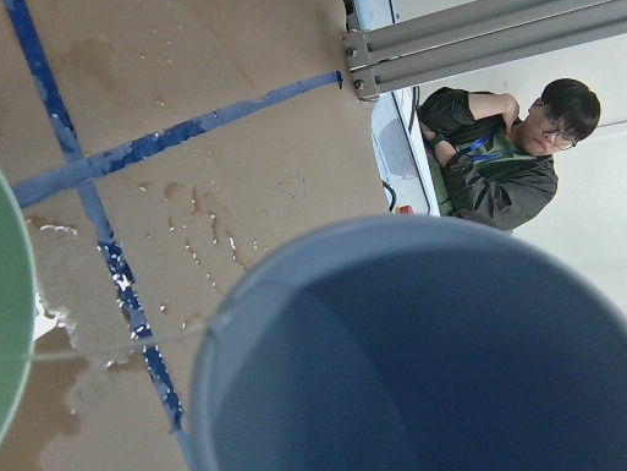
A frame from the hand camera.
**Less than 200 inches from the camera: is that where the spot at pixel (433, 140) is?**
Yes

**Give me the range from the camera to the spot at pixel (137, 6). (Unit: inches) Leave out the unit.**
11.4

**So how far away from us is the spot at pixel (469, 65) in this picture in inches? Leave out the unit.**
20.4

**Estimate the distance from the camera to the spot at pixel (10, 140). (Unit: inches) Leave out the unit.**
8.4

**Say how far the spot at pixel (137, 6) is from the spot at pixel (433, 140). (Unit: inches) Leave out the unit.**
62.0

